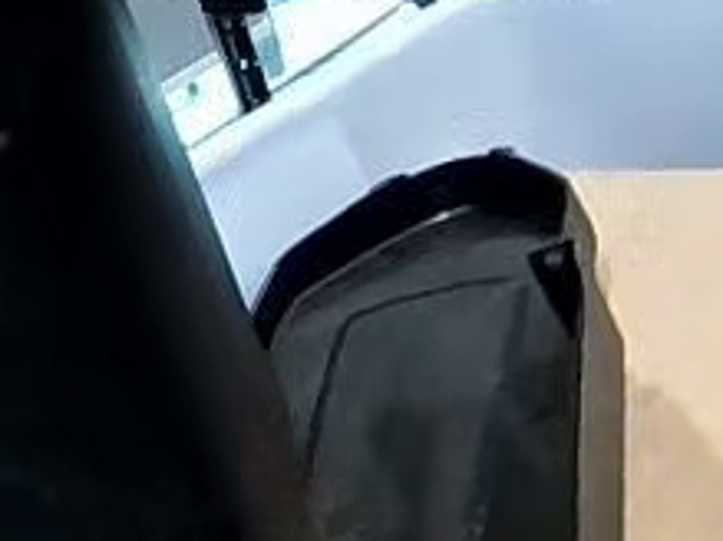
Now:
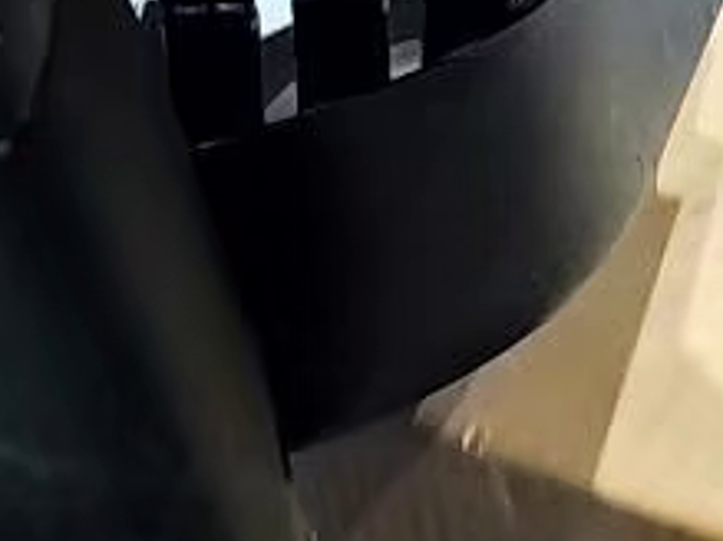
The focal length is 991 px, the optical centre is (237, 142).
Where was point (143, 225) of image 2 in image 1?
on the gripper
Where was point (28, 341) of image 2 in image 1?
on the gripper
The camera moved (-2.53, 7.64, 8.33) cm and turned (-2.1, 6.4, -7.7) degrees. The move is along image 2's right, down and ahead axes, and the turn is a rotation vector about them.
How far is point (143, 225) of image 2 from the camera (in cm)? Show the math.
In image 1: it moves with the camera, so can't triangulate
Estimated depth ~ 6.7 cm
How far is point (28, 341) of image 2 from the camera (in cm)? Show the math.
In image 1: it moves with the camera, so can't triangulate
Estimated depth ~ 6.3 cm
